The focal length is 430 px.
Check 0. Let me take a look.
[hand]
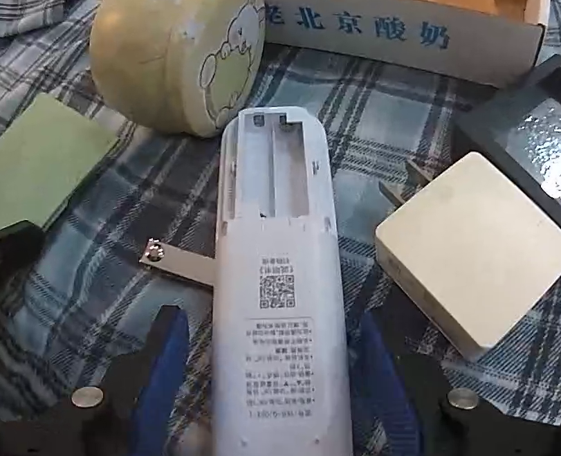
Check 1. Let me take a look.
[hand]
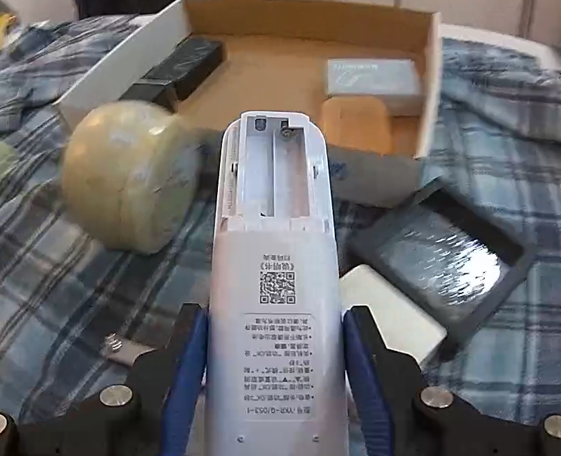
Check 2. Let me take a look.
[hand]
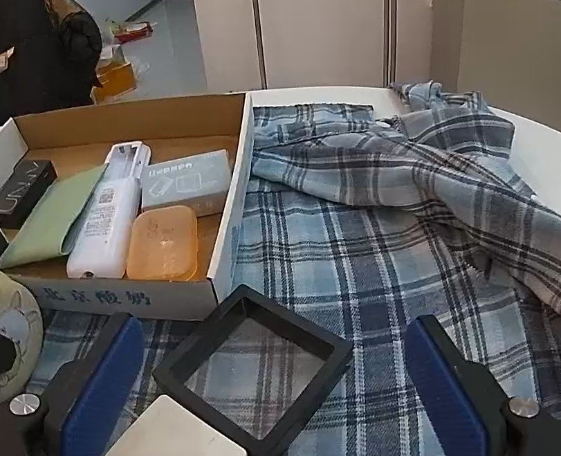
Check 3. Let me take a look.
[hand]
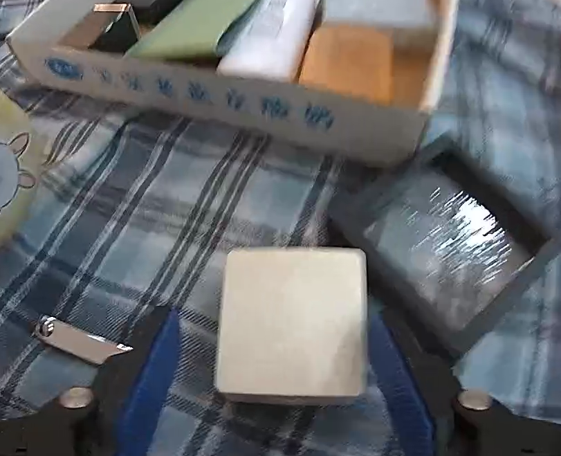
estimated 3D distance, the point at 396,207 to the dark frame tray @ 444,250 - 2.7 centimeters
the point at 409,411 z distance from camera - 7.8 centimeters
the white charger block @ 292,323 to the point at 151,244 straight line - 7.8 centimeters
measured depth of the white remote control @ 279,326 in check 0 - 11.5 centimeters
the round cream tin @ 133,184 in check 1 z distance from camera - 17.1 centimeters
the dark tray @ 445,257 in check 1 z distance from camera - 20.0 centimeters
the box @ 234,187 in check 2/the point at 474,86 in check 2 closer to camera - the box @ 234,187 in check 2
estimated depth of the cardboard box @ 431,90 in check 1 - 22.7 centimeters
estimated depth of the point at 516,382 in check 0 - 11.0 centimeters
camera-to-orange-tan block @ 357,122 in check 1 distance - 24.7 centimeters
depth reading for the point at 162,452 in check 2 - 15.5 centimeters
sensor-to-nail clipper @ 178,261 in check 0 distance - 14.6 centimeters
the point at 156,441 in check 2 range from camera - 15.9 centimeters
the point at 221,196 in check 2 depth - 27.6 centimeters
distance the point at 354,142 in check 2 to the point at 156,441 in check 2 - 23.6 centimeters
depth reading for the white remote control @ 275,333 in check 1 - 11.0 centimeters
